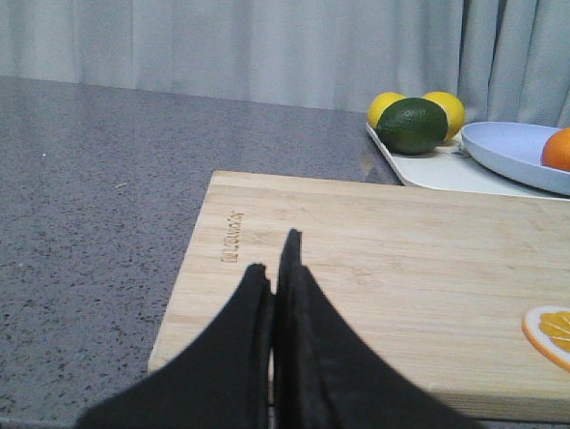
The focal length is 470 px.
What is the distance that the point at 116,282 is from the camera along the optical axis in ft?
0.91

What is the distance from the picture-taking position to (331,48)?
0.73m

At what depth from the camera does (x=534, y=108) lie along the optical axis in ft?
2.57

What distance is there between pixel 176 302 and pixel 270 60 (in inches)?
22.83

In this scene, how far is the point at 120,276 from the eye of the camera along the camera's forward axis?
0.927 ft

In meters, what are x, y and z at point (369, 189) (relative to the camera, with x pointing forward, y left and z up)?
(0.411, -0.074, 0.021)

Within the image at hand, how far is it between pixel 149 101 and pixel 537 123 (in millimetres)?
635

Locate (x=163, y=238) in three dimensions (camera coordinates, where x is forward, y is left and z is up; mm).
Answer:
(330, 84, -16)

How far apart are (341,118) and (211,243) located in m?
0.48

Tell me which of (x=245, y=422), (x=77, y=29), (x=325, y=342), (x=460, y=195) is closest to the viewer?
(x=245, y=422)

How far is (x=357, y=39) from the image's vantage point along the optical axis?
28.53 inches

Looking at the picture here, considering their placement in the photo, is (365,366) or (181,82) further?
(181,82)

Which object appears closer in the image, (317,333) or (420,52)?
(317,333)

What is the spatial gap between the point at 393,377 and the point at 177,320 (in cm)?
16.7

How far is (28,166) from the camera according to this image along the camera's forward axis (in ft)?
1.40

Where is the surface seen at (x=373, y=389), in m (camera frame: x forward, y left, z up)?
(0.069, -0.013, -0.025)

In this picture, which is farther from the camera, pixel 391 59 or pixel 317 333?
pixel 391 59

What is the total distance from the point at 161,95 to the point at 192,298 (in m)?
0.58

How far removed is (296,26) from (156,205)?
456 mm

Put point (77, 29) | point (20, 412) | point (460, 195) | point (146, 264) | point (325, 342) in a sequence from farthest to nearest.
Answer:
point (77, 29) → point (460, 195) → point (146, 264) → point (20, 412) → point (325, 342)

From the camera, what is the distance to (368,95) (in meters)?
0.77

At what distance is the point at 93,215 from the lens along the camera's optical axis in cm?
35.0

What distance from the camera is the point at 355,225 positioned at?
34.2cm
